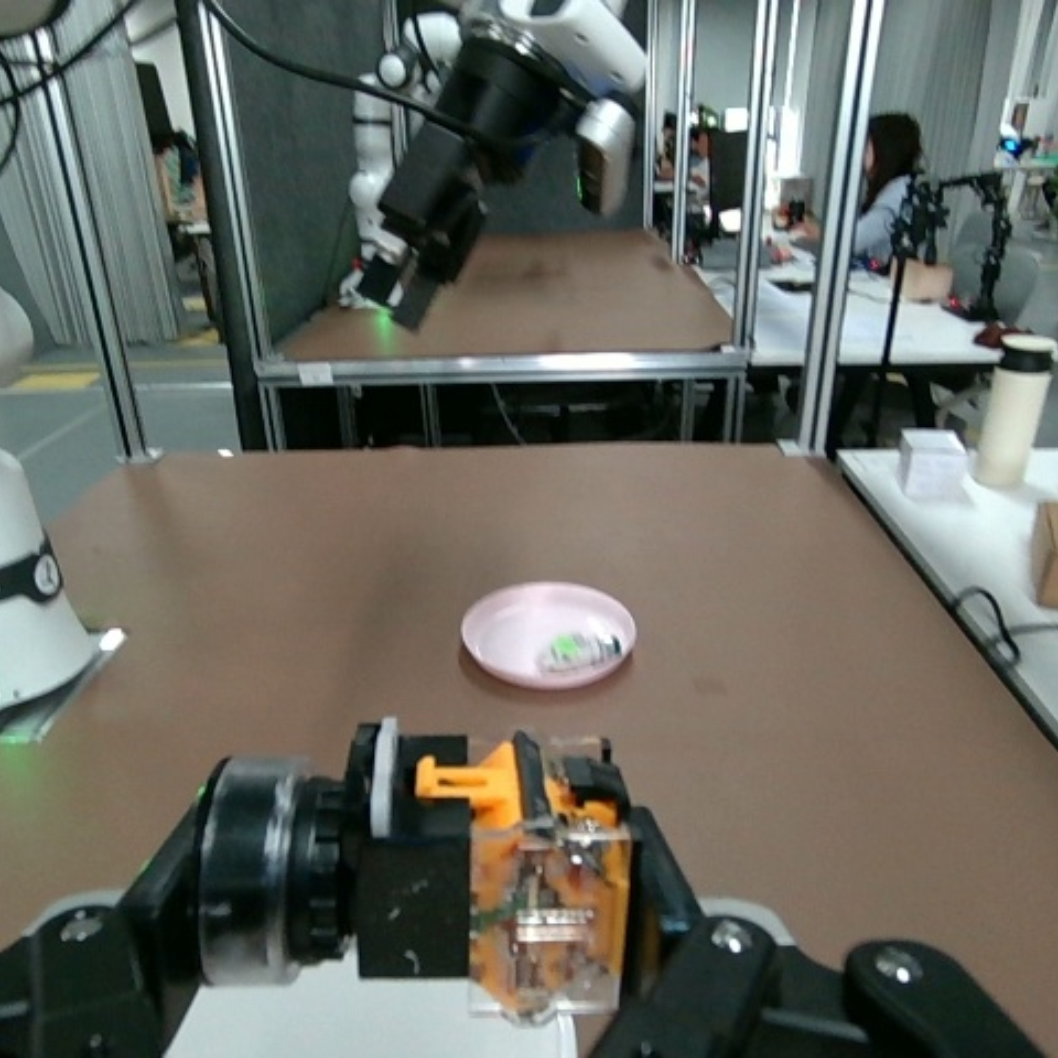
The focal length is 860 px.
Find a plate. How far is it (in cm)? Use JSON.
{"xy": [512, 629], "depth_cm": 92.5}
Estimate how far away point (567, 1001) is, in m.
0.129
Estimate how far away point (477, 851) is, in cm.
12.3
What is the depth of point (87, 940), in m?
0.110
